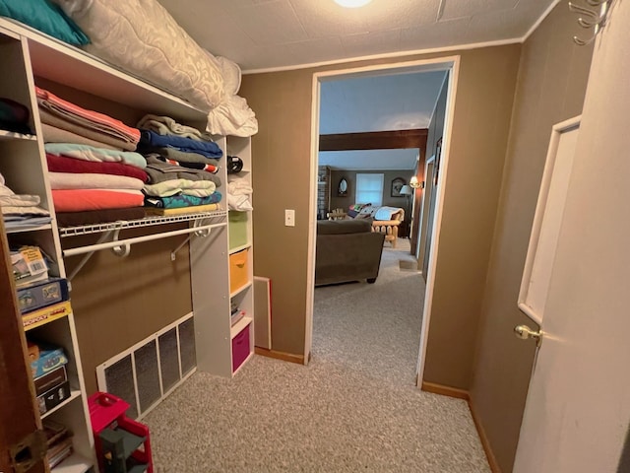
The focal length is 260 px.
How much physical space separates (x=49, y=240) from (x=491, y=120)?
2000 millimetres

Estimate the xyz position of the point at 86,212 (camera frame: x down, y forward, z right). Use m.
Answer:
(-0.08, 0.91, -0.79)

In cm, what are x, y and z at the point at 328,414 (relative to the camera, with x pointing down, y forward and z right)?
(109, 161, 8)

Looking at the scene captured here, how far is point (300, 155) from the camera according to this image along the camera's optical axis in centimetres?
177

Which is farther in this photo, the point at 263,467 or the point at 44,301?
the point at 263,467

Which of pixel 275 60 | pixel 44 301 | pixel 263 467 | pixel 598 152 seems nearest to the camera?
pixel 598 152

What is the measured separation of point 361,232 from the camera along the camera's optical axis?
3713 mm

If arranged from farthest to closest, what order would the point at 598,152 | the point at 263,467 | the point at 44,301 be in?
the point at 263,467, the point at 44,301, the point at 598,152

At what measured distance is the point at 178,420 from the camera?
1.53 m

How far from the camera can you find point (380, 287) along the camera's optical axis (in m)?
3.74

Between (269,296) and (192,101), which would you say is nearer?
(192,101)

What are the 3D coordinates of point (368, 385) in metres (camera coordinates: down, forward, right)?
(1.05, 1.85, 0.38)

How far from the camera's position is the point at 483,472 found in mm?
1306

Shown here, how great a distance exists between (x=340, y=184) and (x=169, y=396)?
8791 mm

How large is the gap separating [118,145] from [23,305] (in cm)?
64

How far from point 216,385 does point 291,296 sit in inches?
30.8

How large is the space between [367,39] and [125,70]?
1146 mm

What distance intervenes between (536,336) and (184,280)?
5.95ft

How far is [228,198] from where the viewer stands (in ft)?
5.45

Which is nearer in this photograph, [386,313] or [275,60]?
[275,60]

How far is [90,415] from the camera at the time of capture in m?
1.02

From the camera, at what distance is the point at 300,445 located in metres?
1.41

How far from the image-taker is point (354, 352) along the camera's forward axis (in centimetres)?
223
